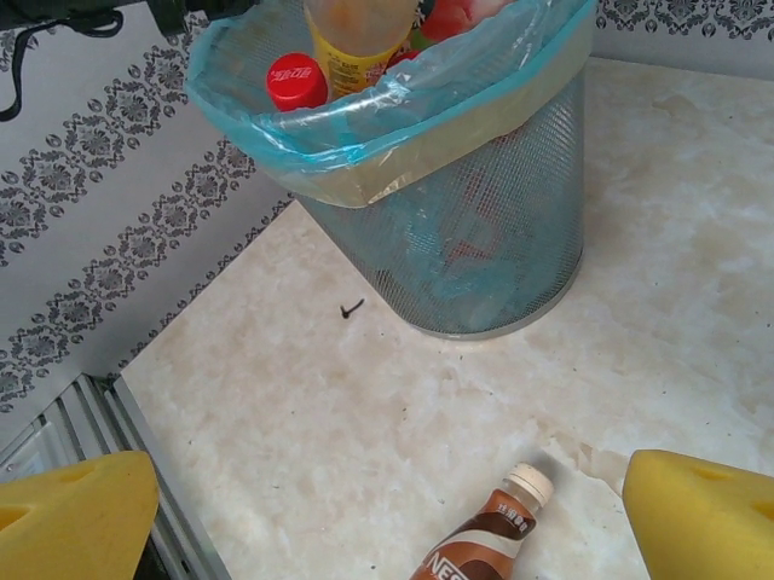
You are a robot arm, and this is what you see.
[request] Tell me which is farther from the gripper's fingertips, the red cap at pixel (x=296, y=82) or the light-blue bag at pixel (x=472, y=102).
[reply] red cap
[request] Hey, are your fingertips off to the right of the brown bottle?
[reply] No.
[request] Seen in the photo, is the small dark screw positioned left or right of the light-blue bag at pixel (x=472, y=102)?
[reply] left
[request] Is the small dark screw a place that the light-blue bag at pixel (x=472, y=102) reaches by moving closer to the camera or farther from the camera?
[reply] farther
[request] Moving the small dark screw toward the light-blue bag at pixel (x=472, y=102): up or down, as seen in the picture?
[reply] up
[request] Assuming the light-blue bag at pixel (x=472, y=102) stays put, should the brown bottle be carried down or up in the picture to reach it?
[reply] up
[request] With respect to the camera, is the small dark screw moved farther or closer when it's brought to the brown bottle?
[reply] closer
